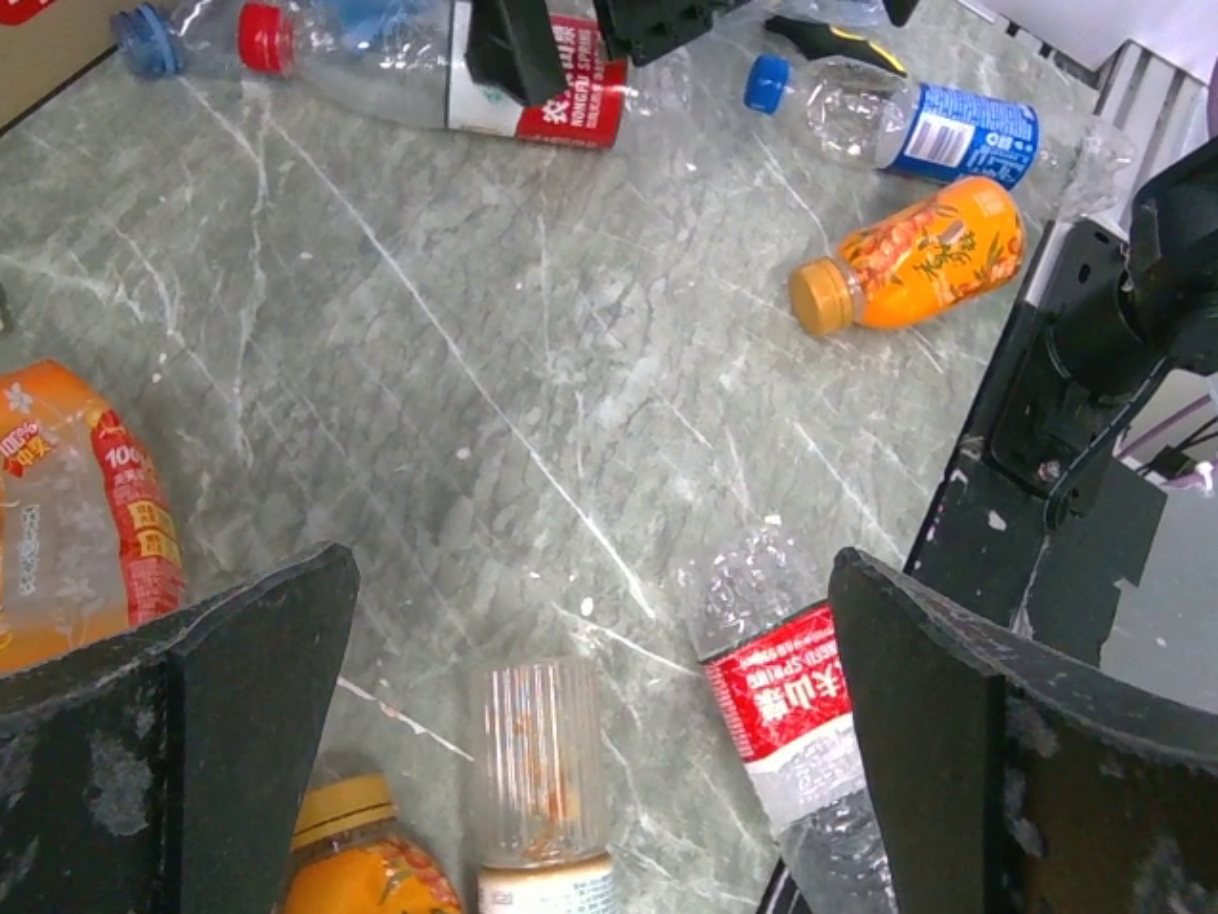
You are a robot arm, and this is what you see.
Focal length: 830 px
(1) From which side of the photo should a sideways-moving cover start so that the orange bottle at <937, 253> stays visible longer than the red cap at <272, 48>, left or right?
Solution: left
(2) In a Cartesian frame with y pointing up over the image, would subtracting the y of the orange bottle at <937, 253> from the y of the red cap at <272, 48> give a negative or positive number?
Solution: positive
(3) Suppose a bug flipped the camera feed horizontally. Would the red cap at <272, 48> then show up to the left or right of the orange bottle at <937, 253>?
Solution: right
(4) Which of the orange bottle at <937, 253> or the red cap at <272, 48> leaves more empty space between itself and the top of the image?
Solution: the orange bottle
